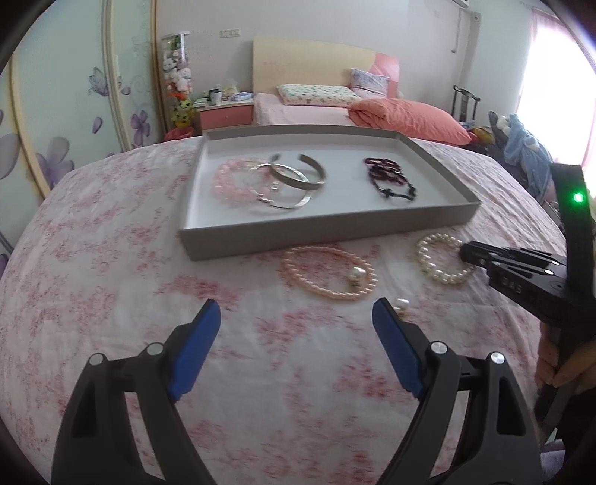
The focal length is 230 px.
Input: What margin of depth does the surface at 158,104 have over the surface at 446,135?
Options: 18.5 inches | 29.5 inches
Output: 18.5 inches
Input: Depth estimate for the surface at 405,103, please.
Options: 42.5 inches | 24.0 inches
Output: 42.5 inches
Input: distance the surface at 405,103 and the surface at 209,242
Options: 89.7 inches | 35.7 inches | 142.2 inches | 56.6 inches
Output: 56.6 inches
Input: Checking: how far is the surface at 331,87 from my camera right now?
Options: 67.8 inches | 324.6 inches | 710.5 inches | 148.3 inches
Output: 67.8 inches
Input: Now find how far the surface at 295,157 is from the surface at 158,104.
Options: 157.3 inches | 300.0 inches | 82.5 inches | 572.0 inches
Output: 82.5 inches
